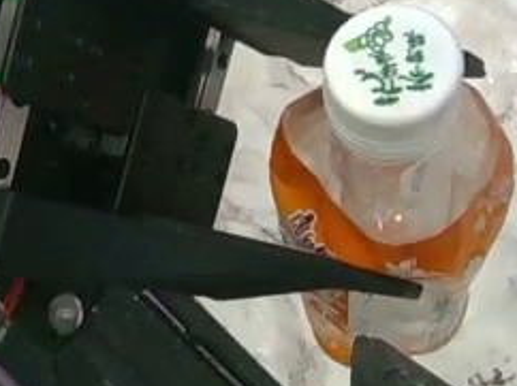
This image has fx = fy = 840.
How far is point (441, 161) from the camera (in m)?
0.198
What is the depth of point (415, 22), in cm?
17.9
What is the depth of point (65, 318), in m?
0.617
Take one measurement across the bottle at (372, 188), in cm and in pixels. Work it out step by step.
Physical span ≈ 6.6 cm
Opposite edges: (279, 217), (509, 146)
Span in the image = √((509 - 279)² + (217 - 146)²) = 241 px
